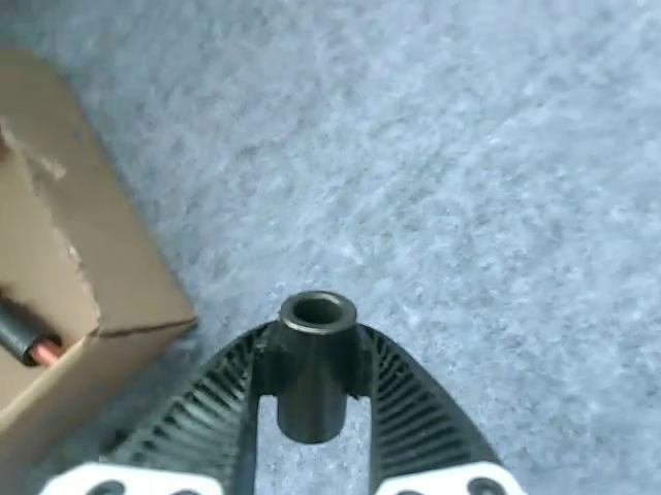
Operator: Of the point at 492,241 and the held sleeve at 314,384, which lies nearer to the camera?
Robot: The held sleeve at 314,384.
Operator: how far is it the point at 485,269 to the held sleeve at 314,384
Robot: Approx. 3 inches.
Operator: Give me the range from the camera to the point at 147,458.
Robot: Approx. 3 inches.
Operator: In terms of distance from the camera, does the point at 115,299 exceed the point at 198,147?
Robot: No.
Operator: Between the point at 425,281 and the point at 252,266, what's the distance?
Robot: Approx. 3 inches.
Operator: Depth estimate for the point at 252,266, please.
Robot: Approx. 7 inches.
